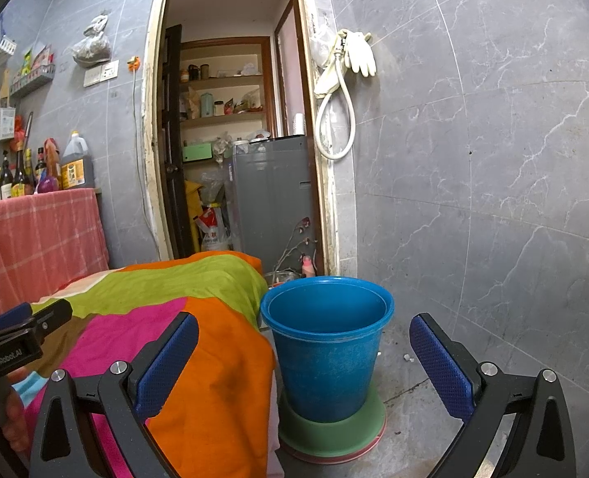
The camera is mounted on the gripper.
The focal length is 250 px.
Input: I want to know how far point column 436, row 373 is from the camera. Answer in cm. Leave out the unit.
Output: 7.8
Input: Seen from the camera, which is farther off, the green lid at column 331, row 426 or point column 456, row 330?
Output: point column 456, row 330
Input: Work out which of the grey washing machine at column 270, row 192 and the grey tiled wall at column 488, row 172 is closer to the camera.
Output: grey tiled wall
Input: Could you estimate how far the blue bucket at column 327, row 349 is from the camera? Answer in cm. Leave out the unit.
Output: 37.5
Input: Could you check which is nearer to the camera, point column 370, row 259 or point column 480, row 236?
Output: point column 480, row 236
